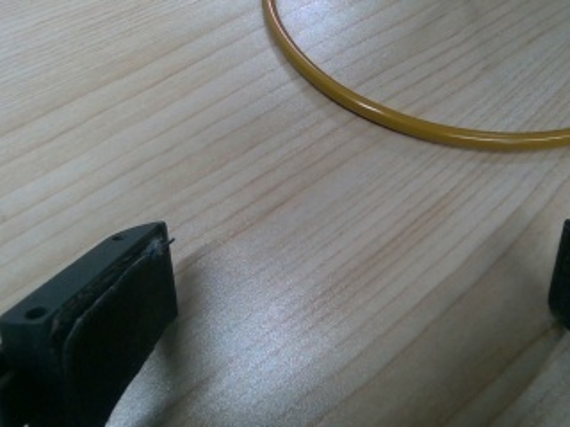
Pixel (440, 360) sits 3.7 inches from the camera.
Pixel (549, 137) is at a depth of 4.5 inches.
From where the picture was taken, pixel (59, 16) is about 6.4 inches away.
